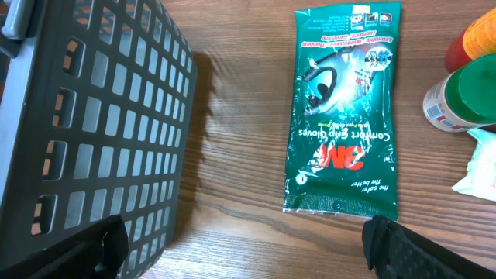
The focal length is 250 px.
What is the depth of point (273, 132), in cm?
37.4
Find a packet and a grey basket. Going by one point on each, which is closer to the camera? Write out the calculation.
Packet: at (342, 153), depth ~ 33.1 cm
Grey basket: at (101, 81), depth ~ 19.7 cm
Compare the depths: 19.7 < 33.1
Closer to the camera: grey basket
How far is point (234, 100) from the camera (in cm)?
39.5
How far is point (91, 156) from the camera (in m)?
0.195
